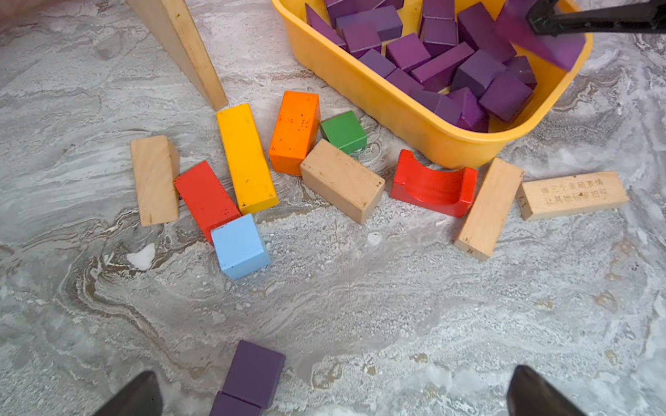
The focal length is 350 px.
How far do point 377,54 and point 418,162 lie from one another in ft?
0.308

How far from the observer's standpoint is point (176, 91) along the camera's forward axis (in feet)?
1.085

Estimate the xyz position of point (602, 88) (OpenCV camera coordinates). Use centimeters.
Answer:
(24.8, -10.4, 31.6)

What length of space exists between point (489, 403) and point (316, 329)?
4.66 inches

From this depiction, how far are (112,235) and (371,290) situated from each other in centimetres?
20.6

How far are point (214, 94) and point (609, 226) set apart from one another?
334 mm

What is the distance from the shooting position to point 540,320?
0.816 ft

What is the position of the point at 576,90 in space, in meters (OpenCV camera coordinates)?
(0.224, -0.102, 0.316)

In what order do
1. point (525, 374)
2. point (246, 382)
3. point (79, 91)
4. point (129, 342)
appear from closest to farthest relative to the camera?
point (525, 374) → point (246, 382) → point (129, 342) → point (79, 91)

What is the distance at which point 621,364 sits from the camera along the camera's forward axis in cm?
23.8

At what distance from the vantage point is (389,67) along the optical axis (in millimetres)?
291

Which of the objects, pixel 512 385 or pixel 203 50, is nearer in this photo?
pixel 512 385

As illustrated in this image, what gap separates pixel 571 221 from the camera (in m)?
0.273

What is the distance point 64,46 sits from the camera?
0.358 m

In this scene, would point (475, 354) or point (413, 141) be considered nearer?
point (475, 354)

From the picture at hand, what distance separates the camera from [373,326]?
25.1cm

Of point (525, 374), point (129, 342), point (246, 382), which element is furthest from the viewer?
point (129, 342)

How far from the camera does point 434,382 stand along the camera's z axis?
23.7cm

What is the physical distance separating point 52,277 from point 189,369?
12.9cm

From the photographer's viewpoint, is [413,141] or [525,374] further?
[413,141]

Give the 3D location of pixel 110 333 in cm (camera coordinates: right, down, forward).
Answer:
(-15.6, 8.1, 25.6)

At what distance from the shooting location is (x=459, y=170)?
26.5 cm

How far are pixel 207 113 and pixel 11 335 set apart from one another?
209mm
